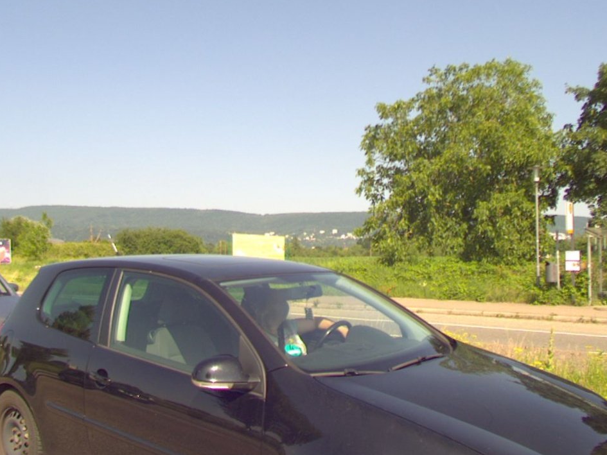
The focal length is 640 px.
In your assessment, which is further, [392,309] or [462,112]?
[462,112]

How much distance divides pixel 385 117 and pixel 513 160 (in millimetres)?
7739

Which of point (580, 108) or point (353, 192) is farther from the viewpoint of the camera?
point (353, 192)

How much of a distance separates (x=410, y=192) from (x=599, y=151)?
25.4 ft

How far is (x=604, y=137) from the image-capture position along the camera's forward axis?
87.8ft

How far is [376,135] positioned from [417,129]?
2150 mm

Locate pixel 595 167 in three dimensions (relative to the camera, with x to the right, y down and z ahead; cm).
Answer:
(1187, -238, 2698)

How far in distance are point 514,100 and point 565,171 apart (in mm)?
3659

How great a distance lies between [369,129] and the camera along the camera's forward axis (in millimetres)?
33484

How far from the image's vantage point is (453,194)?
97.0 ft

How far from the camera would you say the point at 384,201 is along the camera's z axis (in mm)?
31979

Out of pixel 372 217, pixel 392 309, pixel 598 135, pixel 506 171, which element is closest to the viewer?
pixel 392 309

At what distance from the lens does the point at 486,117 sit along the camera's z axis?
28123mm

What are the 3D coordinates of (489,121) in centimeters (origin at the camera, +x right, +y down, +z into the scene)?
(841, -467, 2983)

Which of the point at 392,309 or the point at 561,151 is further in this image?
the point at 561,151

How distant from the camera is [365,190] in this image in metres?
32.3

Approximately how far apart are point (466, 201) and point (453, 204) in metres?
0.95

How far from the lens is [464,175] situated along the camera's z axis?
3312 centimetres

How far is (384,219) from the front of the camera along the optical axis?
101ft

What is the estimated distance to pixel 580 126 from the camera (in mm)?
29114

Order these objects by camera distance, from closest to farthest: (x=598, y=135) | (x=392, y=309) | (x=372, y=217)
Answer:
1. (x=392, y=309)
2. (x=598, y=135)
3. (x=372, y=217)

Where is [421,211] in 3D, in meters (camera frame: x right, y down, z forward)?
(5.58, -0.74, 30.99)

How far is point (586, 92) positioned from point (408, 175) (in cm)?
984
